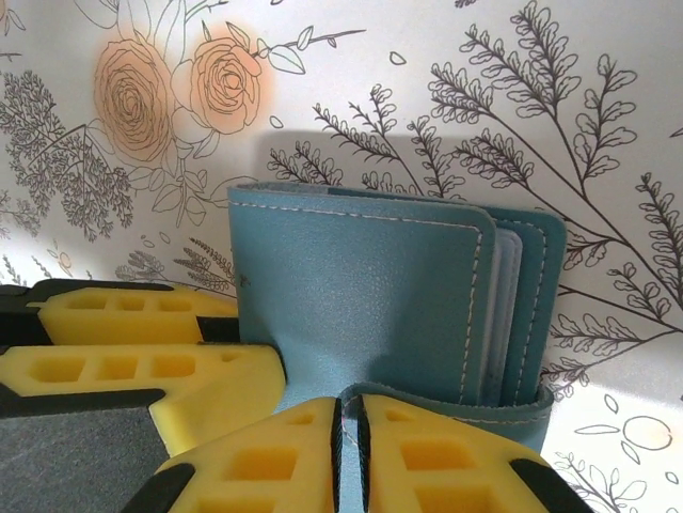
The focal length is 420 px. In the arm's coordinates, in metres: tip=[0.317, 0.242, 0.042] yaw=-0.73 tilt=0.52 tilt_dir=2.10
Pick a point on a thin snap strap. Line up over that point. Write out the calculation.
Thin snap strap: at (491, 414)
Spot straight below the gripper: (372, 387)
Gap right in the image ≈ 0.028 m
Gap up in the image ≈ 0.003 m
Image right, in the arm's axes = (cos(yaw), sin(yaw)) = (cos(-0.73), sin(-0.73)) = (0.745, -0.667)
Image up, in the arm's axes = (-sin(yaw), cos(yaw)) = (0.667, 0.745)
Move = gap right × image right + gap up × image up = 0.028 × (0.745, -0.667) + 0.003 × (0.667, 0.745) = (0.023, -0.016) m
New position = tip + move = (0.317, 0.242) + (0.023, -0.016) = (0.340, 0.226) m
Distance to move = √(0.023² + (-0.016)²) = 0.028 m
Already lined up (within 0.02 m)? 0.028 ≥ 0.02, so no
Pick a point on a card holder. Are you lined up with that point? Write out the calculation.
Card holder: at (352, 289)
Spot straight below the gripper: (372, 387)
Gap right in the image ≈ -0.004 m
Gap up in the image ≈ 0.026 m
Image right, in the arm's axes = (cos(yaw), sin(yaw)) = (cos(-0.73), sin(-0.73)) = (0.745, -0.667)
Image up, in the arm's axes = (-sin(yaw), cos(yaw)) = (0.667, 0.745)
Move = gap right × image right + gap up × image up = -0.004 × (0.745, -0.667) + 0.026 × (0.667, 0.745) = (0.014, 0.022) m
New position = tip + move = (0.317, 0.242) + (0.014, 0.022) = (0.331, 0.264) m
Distance to move = √(0.014² + 0.022²) = 0.026 m
Lined up (within 0.02 m)? 0.026 ≥ 0.02, so no
